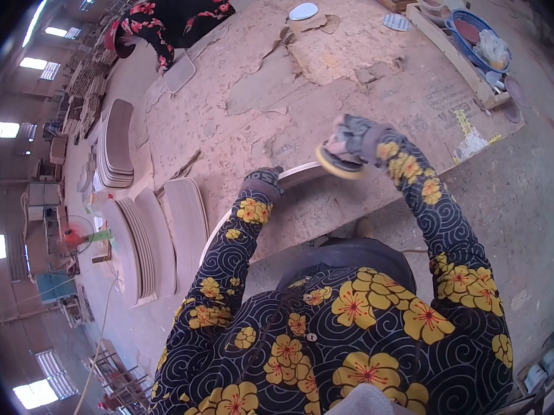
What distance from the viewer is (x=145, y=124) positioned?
97.6cm

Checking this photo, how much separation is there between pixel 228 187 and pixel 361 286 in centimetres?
60.8

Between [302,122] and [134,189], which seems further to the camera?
[134,189]

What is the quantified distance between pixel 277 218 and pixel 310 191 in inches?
5.37

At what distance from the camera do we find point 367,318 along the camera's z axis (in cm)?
20.6

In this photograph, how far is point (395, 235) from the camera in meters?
1.235

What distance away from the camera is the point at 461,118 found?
43.7cm

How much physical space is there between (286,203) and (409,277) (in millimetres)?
423

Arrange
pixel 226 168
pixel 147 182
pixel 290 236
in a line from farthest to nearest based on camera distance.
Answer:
pixel 147 182, pixel 226 168, pixel 290 236

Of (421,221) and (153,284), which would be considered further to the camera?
(153,284)

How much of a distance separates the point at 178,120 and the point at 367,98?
0.803 m

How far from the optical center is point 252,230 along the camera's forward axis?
0.434 meters

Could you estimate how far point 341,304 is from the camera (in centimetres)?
24.2

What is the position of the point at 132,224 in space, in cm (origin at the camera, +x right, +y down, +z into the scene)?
(-73.9, 7.9, 90.6)

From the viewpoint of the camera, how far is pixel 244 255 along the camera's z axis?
41.4 centimetres

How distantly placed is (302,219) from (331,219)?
8.9 centimetres

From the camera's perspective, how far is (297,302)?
288 millimetres

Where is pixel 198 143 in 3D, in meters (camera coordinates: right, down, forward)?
(-0.324, -0.266, 0.809)

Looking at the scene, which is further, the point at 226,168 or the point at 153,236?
the point at 153,236

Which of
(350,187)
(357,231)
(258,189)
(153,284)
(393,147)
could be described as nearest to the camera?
(393,147)

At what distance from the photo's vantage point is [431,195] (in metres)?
0.275

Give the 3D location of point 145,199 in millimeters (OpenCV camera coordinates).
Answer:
(-650, -45, 907)

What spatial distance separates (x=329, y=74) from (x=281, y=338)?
738 millimetres
